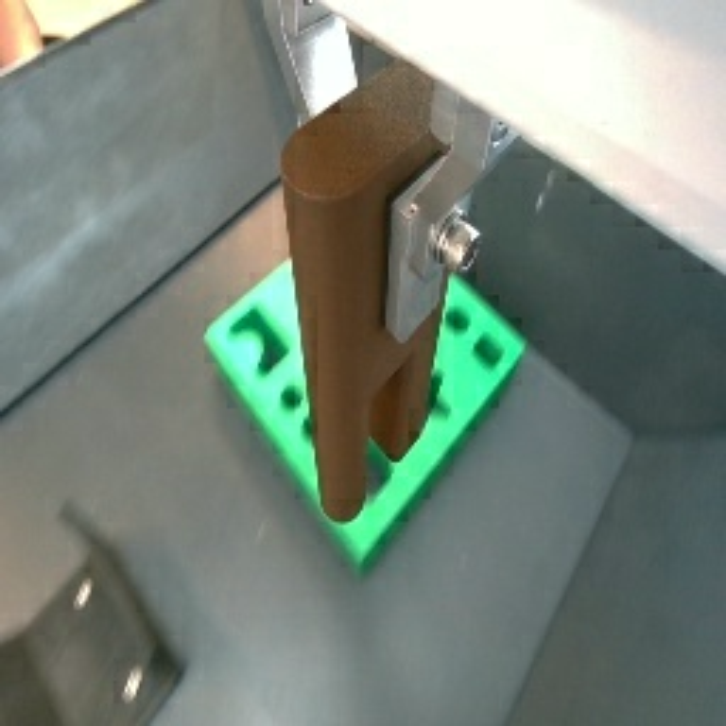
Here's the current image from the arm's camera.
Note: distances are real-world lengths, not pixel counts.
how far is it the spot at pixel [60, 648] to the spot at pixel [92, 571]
0.047 metres
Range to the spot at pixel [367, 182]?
0.109 metres
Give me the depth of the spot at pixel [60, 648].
0.359 metres
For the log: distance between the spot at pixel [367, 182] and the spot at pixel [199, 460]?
0.380 metres
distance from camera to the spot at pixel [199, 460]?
0.438 metres
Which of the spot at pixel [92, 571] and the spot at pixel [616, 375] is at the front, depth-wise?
the spot at pixel [92, 571]
